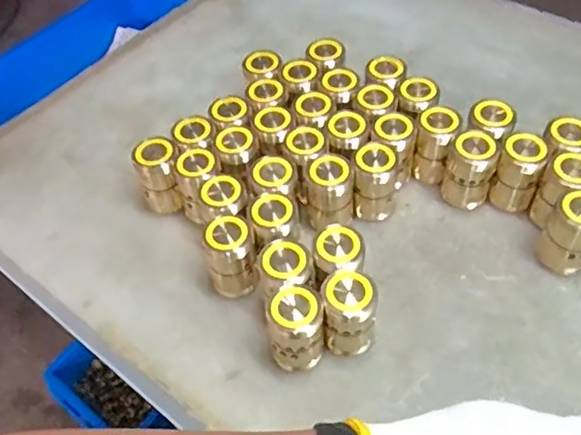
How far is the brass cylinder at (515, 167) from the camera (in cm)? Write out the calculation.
Edges: (531, 133), (508, 212)
Real size ≈ 7.0 cm
Apparent size = √((531 - 508)² + (212 - 133)²) = 82 px
Focal length ≈ 580 px
Depth = focal length × real size / apparent size = 580 × 7.0 / 82 = 49.5 cm
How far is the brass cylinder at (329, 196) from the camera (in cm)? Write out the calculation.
Edges: (327, 153), (330, 224)
Real size ≈ 6.0 cm
Apparent size = √((330 - 327)² + (224 - 153)²) = 71 px
Depth = focal length × real size / apparent size = 580 × 6.0 / 71 = 49.0 cm
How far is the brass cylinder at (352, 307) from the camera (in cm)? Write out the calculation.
Edges: (349, 270), (349, 355)
Real size ≈ 6.1 cm
Apparent size = 355 - 270 = 85 px
Depth = focal length × real size / apparent size = 580 × 6.1 / 85 = 41.6 cm
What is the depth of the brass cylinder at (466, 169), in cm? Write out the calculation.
Edges: (482, 131), (457, 208)
Real size ≈ 6.9 cm
Apparent size = √((482 - 457)² + (208 - 131)²) = 81 px
Depth = focal length × real size / apparent size = 580 × 6.9 / 81 = 49.4 cm
